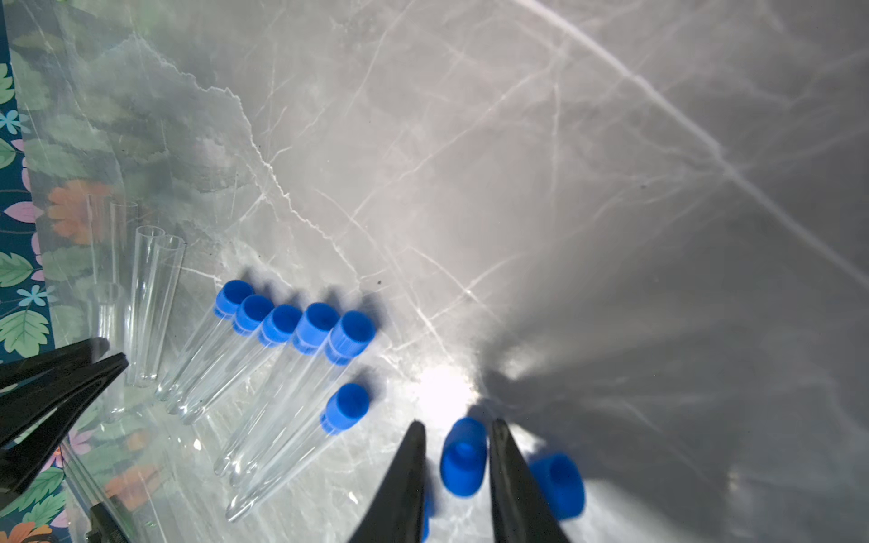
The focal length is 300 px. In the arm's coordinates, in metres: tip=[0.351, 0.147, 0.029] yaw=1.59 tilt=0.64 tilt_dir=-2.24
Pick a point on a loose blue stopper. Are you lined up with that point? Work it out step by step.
Loose blue stopper: pixel (464, 457)
Spot straight below the gripper: (452, 436)
Error right in the picture: about 0.006 m
Error up in the picture: about -0.004 m
Picture right, in the arm's axes = (cos(yaw), sin(yaw)) = (cos(1.59), sin(1.59)) = (-0.019, 1.000)
Picture up, in the arm's axes = (-sin(yaw), cos(yaw)) = (-1.000, -0.019)
Move = error right * picture right + error up * picture up = 0.006 * (-0.019, 1.000) + (-0.004) * (-1.000, -0.019) = (0.004, 0.006) m
New position = tip + move = (0.351, 0.147) + (0.004, 0.006) = (0.355, 0.153) m
Distance to move = sqrt(0.004^2 + 0.006^2) = 0.007 m
Lined up (within 0.02 m)? 0.007 < 0.02, so yes
